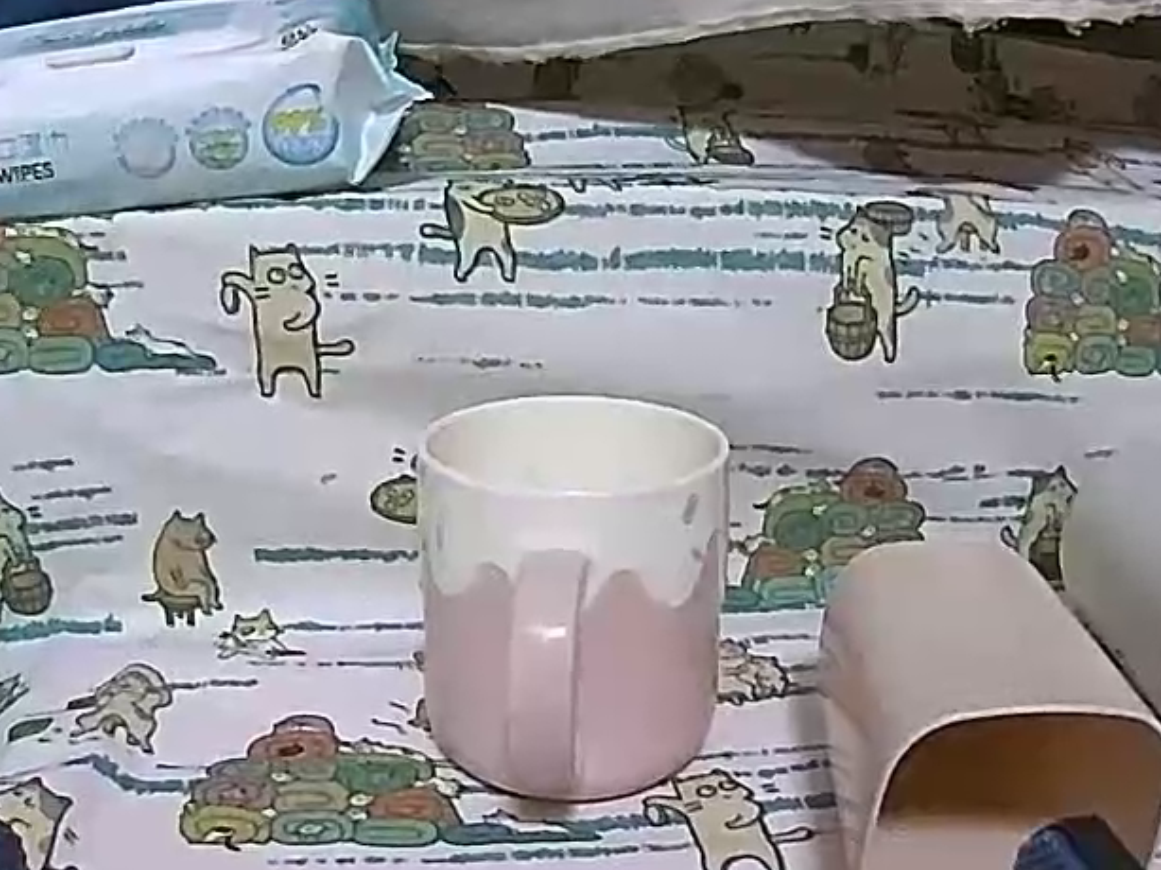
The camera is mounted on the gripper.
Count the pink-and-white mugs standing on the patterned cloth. There is one pink-and-white mug.
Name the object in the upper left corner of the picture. A pack of wipes
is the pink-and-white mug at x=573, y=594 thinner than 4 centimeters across no
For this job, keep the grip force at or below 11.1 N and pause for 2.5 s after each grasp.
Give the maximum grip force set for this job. 11.1 N
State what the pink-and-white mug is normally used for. It is normally used for holding and drinking beverages.
